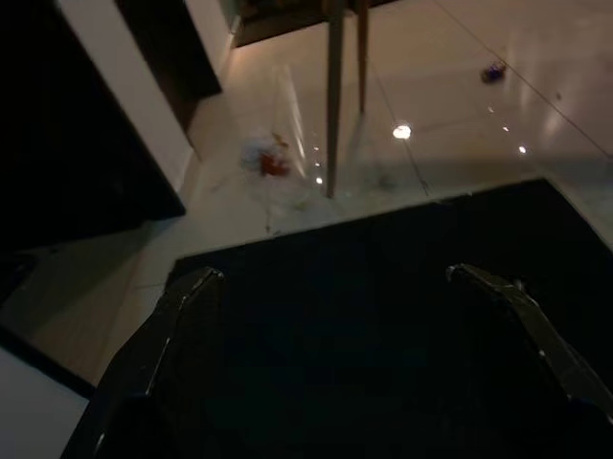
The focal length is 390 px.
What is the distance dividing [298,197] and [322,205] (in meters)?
0.101

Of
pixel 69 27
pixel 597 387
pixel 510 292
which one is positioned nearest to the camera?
pixel 597 387

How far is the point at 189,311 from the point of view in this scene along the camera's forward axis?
8.3 cm

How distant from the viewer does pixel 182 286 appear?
91 mm

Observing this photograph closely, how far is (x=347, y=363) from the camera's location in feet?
2.895

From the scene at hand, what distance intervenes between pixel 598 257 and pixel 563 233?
0.306 ft

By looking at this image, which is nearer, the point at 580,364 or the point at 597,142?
the point at 580,364

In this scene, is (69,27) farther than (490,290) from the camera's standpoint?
Yes

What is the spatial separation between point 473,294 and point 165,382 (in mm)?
72

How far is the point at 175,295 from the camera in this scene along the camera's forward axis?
3.42 inches

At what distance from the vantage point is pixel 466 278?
105 millimetres

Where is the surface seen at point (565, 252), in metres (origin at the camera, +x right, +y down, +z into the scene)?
(0.623, 0.060, 0.946)

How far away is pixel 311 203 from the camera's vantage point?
4.217ft

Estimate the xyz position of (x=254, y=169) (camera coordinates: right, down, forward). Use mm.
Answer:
(-207, -224, 1496)

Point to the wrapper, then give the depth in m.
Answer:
(269,161), 1.439 m

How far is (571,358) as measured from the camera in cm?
7.1

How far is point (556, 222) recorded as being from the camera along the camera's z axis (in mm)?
1011

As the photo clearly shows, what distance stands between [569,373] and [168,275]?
4.064 feet
